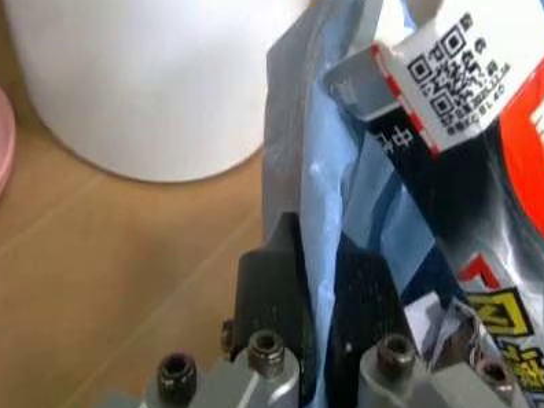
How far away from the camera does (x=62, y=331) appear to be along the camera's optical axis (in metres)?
0.405

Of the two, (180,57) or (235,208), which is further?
(235,208)

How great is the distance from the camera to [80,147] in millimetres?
488

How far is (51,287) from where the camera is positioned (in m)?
0.423

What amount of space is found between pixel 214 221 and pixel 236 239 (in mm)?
30

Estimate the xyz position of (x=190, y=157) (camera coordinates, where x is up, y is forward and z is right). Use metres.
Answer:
(0.038, 0.490, -0.089)

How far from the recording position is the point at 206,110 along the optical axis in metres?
0.458

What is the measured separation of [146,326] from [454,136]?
0.380 metres

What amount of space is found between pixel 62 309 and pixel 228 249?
0.568ft

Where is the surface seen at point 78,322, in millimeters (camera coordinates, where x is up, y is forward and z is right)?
(-84, 413, -182)

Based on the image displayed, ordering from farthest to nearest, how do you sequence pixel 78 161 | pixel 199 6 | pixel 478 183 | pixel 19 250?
pixel 78 161 > pixel 19 250 > pixel 199 6 > pixel 478 183

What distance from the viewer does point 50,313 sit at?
0.410m

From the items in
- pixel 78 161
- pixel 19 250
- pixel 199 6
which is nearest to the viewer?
pixel 199 6

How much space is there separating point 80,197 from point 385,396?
459 mm

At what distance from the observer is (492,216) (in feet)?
0.335

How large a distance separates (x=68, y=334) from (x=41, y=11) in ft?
0.728

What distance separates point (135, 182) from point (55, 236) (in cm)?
9.7

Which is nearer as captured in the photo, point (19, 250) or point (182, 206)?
point (19, 250)

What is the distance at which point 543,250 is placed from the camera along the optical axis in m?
0.106

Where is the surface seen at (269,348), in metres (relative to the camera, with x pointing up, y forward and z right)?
(-0.022, 0.088, 0.000)

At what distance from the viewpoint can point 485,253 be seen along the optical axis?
0.108 m

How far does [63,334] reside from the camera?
1.324 ft

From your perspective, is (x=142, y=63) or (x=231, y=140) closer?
(x=142, y=63)
